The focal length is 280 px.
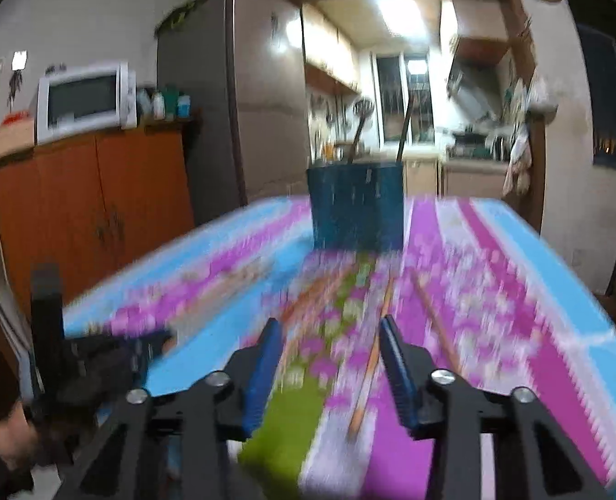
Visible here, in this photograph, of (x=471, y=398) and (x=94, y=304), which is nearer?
(x=471, y=398)

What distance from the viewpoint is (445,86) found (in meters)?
2.78

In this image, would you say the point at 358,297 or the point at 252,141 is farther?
the point at 252,141

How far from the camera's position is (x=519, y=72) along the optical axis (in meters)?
1.04

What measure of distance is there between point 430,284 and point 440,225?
0.26 metres

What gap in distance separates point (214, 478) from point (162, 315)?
0.32m

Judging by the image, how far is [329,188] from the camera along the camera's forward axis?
0.40 m

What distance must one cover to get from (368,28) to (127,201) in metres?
3.01

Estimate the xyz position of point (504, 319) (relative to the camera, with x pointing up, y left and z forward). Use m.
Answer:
(-0.068, -0.194, 0.222)

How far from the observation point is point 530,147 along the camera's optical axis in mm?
1099

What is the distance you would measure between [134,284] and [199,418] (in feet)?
1.47

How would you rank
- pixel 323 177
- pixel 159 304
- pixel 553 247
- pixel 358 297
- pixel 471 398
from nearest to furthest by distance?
pixel 471 398, pixel 358 297, pixel 159 304, pixel 323 177, pixel 553 247

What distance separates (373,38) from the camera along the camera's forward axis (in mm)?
2620

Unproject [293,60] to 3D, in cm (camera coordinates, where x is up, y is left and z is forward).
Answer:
(99.5, 9.6, 122.9)

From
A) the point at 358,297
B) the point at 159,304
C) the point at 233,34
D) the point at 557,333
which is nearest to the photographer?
the point at 557,333

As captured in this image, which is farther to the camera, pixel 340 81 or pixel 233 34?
pixel 340 81

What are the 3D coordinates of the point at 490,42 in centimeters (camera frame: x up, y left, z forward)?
(138.8, -114.8, 114.6)

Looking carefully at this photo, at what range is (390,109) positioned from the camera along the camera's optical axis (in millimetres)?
3296

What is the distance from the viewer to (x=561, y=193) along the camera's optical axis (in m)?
1.03

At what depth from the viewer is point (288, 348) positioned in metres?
0.24

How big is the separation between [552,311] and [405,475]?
0.784ft

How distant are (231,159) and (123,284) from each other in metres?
0.77

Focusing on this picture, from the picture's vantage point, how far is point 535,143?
1.05 metres
